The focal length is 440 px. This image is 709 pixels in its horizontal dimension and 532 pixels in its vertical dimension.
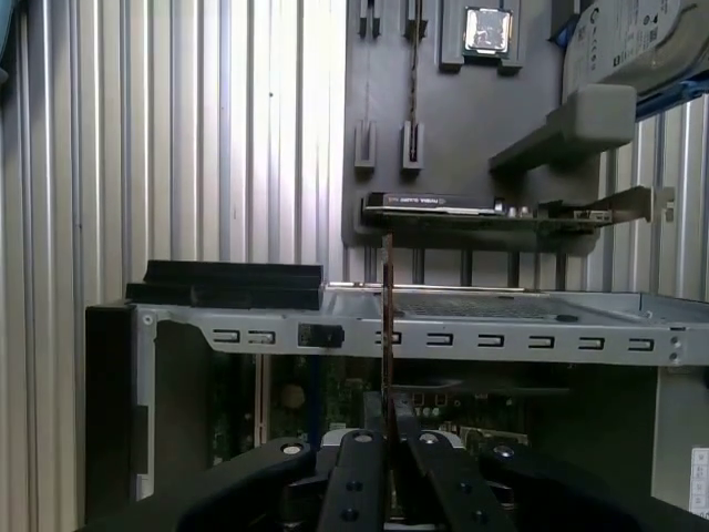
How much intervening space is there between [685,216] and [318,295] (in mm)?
331

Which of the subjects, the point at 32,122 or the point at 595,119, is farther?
the point at 32,122

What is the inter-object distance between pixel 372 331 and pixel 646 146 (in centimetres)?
31.2

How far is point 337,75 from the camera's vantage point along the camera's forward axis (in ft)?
1.135

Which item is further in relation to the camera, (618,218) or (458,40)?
(458,40)

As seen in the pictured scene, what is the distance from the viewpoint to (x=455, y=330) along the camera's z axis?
187 millimetres

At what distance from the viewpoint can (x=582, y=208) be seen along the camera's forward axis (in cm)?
29.9

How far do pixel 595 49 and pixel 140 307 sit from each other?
12.77 inches

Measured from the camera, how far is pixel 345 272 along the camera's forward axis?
0.353 meters

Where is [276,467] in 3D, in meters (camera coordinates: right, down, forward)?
(-0.019, 0.047, 0.104)

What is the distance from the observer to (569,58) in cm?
32.6

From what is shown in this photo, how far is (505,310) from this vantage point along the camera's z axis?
0.229 meters

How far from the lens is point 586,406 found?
267mm

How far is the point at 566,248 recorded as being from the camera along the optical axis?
354mm

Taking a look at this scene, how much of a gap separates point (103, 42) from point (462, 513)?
16.13 inches

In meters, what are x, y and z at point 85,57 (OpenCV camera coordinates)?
(-0.214, -0.170, 0.343)

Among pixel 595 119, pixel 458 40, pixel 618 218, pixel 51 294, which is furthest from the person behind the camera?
pixel 51 294

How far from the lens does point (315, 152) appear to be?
0.349 metres

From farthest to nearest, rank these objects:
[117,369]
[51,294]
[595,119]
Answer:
1. [51,294]
2. [595,119]
3. [117,369]

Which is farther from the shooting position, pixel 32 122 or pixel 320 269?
pixel 32 122

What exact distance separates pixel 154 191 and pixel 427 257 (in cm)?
22.5

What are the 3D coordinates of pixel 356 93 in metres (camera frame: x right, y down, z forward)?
(0.001, -0.139, 0.341)

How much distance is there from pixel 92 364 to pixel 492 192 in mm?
290
